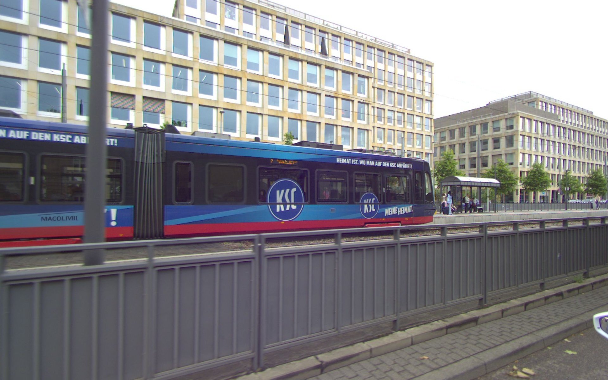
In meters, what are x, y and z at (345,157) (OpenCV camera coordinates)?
(1.59, -1.33, 12.50)

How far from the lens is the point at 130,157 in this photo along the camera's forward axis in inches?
342

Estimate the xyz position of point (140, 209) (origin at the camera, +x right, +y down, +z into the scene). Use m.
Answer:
(-4.69, 0.46, 8.78)

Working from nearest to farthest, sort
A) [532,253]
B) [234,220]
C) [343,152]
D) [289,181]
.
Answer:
[532,253] < [234,220] < [289,181] < [343,152]

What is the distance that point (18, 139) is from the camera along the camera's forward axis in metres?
7.51

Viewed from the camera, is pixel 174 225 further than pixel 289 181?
No

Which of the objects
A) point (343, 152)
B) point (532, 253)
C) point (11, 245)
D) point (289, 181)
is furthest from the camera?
point (343, 152)

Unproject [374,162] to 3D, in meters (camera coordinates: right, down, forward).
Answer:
(2.91, -1.20, 13.26)

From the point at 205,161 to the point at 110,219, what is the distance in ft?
9.88

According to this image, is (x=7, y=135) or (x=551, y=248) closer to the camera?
(x=551, y=248)

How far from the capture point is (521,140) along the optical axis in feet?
222

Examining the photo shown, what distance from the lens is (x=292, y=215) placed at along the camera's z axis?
11.2 meters

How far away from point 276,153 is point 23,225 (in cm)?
705

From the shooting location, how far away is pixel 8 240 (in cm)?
756

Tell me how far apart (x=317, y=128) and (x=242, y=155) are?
106 feet

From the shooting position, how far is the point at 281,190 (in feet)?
36.1

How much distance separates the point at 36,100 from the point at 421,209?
3279 cm

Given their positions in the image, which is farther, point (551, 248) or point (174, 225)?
point (174, 225)

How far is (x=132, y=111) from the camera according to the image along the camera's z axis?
1220 inches

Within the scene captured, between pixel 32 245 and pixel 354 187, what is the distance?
10082 millimetres

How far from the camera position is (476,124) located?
7352 cm

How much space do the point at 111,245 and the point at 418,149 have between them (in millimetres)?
65942

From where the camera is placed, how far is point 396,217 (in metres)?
13.8
